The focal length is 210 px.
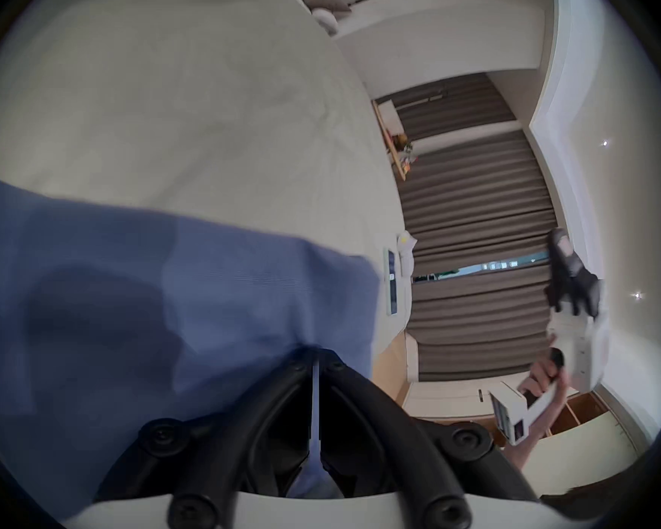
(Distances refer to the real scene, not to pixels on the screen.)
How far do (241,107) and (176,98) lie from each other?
0.067m

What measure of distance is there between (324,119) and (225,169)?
241mm

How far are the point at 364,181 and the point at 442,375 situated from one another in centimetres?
323.6

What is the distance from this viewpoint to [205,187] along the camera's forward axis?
11.9cm

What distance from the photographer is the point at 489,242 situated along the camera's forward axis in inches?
90.87

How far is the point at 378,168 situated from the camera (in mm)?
540

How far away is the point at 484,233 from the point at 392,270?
8.775ft

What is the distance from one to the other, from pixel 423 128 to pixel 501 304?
2.741 meters

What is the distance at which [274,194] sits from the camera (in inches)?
7.03

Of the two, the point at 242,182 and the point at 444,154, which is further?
the point at 444,154

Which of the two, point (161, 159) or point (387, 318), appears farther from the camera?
point (387, 318)

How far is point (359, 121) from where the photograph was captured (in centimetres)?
48.4

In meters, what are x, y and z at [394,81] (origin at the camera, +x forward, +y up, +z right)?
(1.459, 1.694, 0.626)

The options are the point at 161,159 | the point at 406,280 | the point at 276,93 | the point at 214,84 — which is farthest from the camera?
the point at 406,280

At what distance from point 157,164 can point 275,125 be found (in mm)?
141

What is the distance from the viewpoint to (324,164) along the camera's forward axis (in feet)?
0.884

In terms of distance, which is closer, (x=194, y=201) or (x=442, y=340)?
(x=194, y=201)

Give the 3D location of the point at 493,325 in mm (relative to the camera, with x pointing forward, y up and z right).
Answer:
(2269, -822, 2188)

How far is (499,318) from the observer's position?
2.234 metres

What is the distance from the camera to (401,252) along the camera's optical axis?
578 mm

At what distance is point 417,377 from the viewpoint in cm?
279.4

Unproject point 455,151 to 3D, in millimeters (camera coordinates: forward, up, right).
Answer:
(2461, 1594, 1809)

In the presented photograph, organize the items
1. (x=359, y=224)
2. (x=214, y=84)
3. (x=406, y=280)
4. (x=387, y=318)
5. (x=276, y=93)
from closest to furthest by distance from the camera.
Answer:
(x=214, y=84)
(x=276, y=93)
(x=359, y=224)
(x=387, y=318)
(x=406, y=280)
